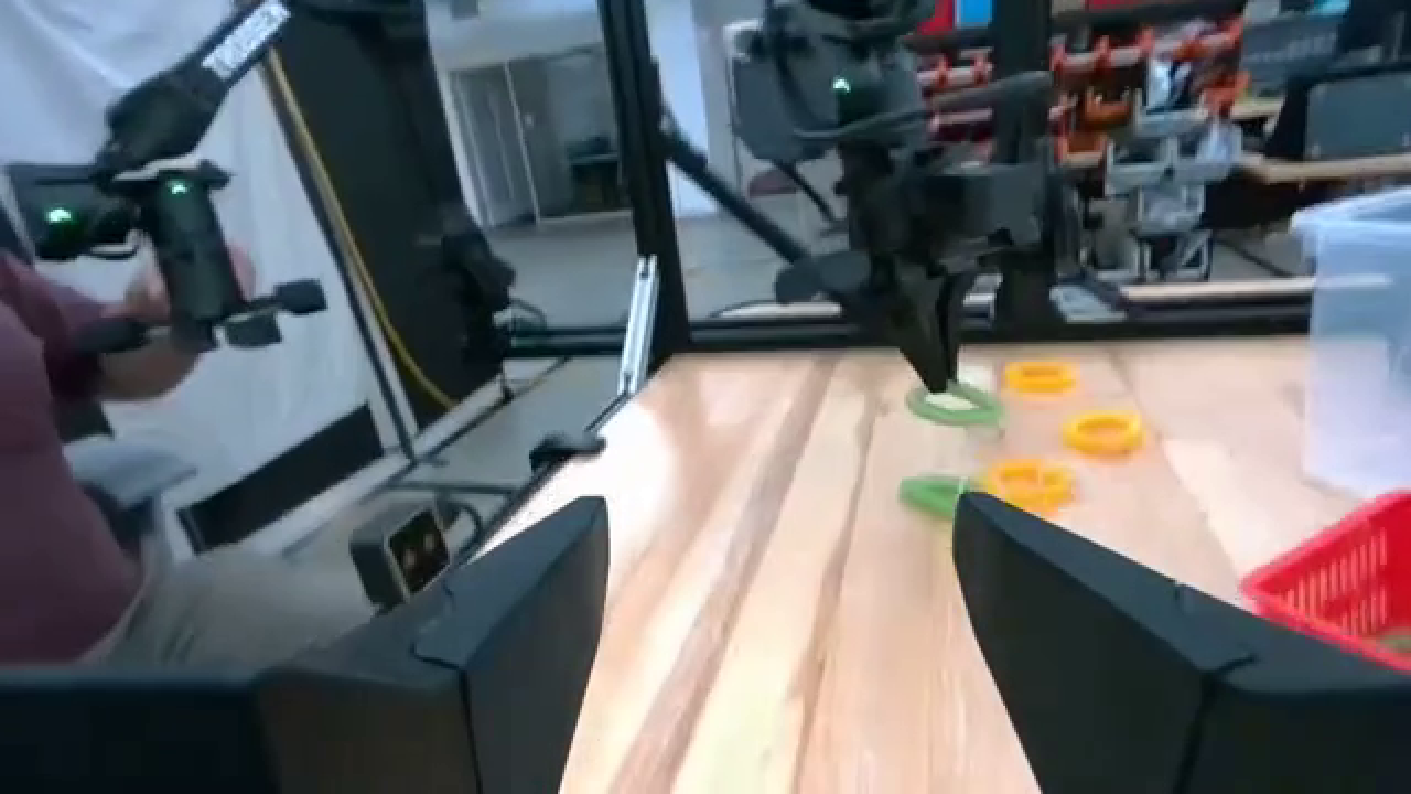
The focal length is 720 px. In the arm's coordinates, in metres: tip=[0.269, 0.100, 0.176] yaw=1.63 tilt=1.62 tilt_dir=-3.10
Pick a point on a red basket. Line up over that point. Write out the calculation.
Red basket: at (1330, 592)
Spot straight below the gripper: below the image
Gap right in the image ≈ 0.220 m
Gap up in the image ≈ 0.147 m
Image right, in the arm's axes = (cos(yaw), sin(yaw)) = (cos(1.63), sin(1.63)) = (-0.059, 0.998)
Image up, in the arm's axes = (-sin(yaw), cos(yaw)) = (-0.998, -0.059)
Move = gap right × image right + gap up × image up = 0.220 × (-0.059, 0.998) + 0.147 × (-0.998, -0.059) = (-0.160, 0.211) m
Target = tip + move = (0.269, 0.100) + (-0.160, 0.211) = (0.109, 0.311) m
Distance to move = √((-0.160)² + 0.211²) = 0.265 m
Lined up already (within 0.02 m)? 0.265 ≥ 0.02, so no
